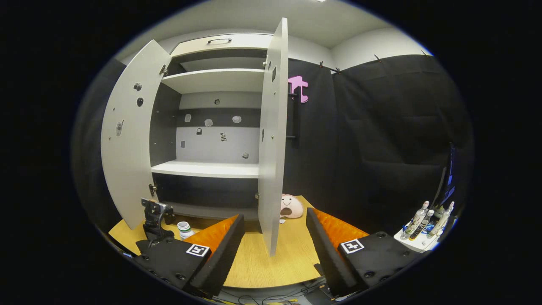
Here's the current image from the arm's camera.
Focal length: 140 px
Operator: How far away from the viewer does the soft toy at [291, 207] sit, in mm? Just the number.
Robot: 744
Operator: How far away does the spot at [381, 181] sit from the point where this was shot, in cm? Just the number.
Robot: 73.2
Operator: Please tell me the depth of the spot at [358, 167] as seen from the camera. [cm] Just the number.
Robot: 90.8
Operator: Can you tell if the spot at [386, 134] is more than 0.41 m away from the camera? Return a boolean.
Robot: true
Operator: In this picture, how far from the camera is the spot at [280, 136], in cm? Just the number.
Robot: 23.7
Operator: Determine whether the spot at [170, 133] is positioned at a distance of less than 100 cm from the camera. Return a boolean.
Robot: true
